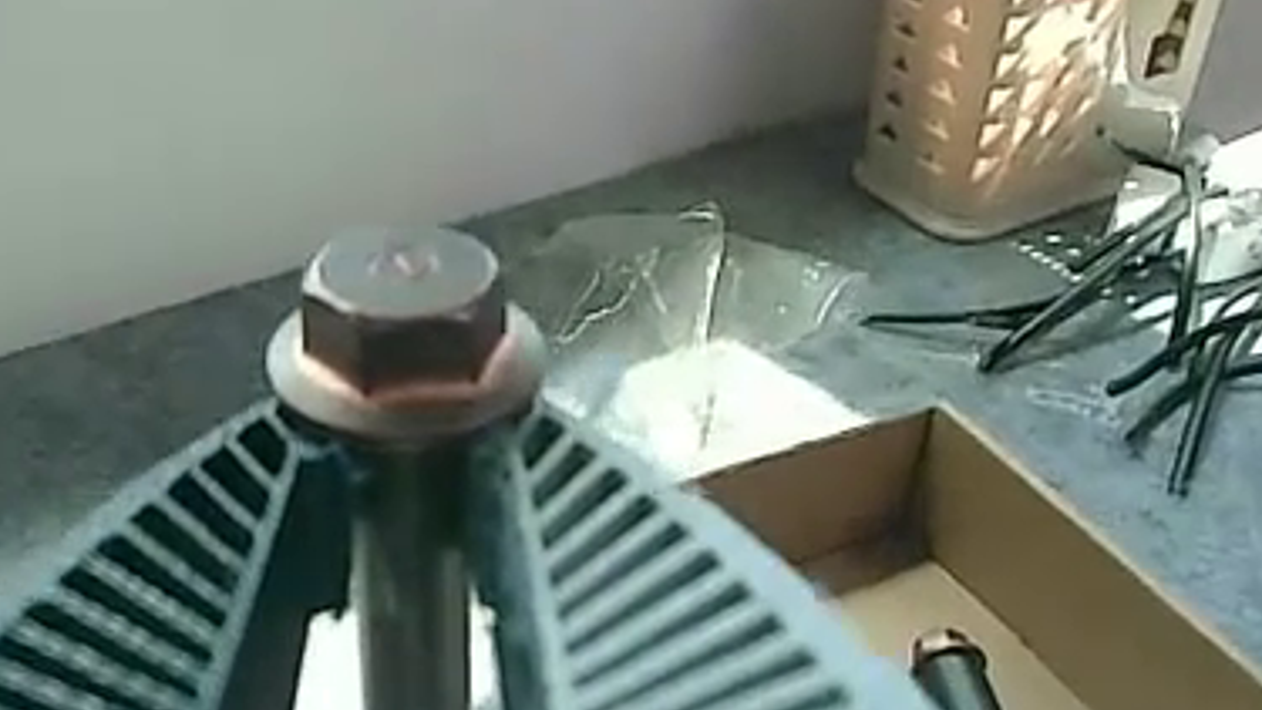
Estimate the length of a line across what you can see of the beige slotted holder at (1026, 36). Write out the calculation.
True span ≈ 9.4 cm
Endpoints: (881, 13), (1114, 50)
Span in the image = √((1114 − 881)² + (50 − 13)²) = 236 px
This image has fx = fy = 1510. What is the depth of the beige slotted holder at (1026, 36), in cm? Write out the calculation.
Distance = focal length × true span / span in the image = 1510 × 9.4 / 236 = 60.1 cm
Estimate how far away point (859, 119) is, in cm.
73.1
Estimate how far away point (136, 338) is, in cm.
56.4
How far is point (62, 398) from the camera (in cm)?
53.2
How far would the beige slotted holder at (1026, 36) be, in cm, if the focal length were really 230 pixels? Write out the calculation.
Distance = focal length × true span / span in the image = 230 × 9.4 / 236 = 9.2 cm
